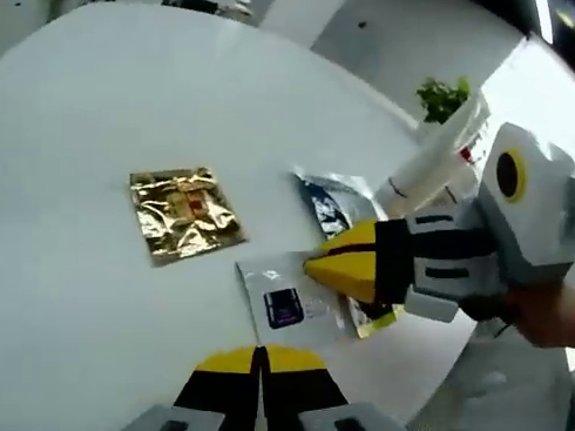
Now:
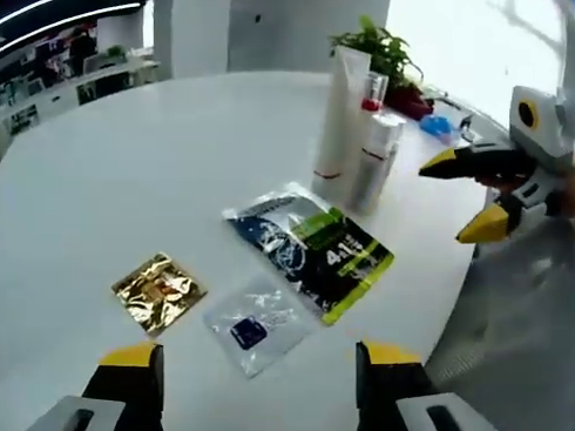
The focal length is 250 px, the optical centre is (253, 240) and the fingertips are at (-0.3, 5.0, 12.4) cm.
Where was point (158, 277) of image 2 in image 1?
[194, 192]
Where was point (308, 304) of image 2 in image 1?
[347, 307]
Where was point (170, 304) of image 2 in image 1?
[198, 233]
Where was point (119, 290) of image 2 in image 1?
[136, 184]
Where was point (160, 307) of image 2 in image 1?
[182, 229]
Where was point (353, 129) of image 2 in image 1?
[443, 166]
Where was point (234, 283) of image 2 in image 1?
[280, 245]
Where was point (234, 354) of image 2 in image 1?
[259, 327]
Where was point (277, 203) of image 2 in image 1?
[343, 188]
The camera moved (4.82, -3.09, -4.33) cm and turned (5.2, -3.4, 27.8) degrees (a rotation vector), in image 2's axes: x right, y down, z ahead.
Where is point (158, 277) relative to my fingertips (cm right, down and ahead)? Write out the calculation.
In image 1: (194, 192)
Lens distortion: too large to triangulate
Estimated depth ≈ 21.0 cm
Right of the camera ≈ -8.5 cm
Down from the camera ≈ 3.3 cm
Offset = (right, down, depth) − fingertips = (-8.5, 3.3, 21.0) − (-0.3, 5.0, 12.4) = (-8.2, -1.7, 8.6) cm
Is that point where the fingertips would close? no
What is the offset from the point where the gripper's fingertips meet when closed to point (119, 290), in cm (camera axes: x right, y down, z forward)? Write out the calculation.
In image 1: (136, 184)
Lens distortion: too large to triangulate
Estimated depth ≈ 19.7 cm
Right of the camera ≈ -12.0 cm
Down from the camera ≈ 4.5 cm
Offset = (right, down, depth) − fingertips = (-12.0, 4.5, 19.7) − (-0.3, 5.0, 12.4) = (-11.7, -0.5, 7.3) cm
Is that point where the fingertips would close? no
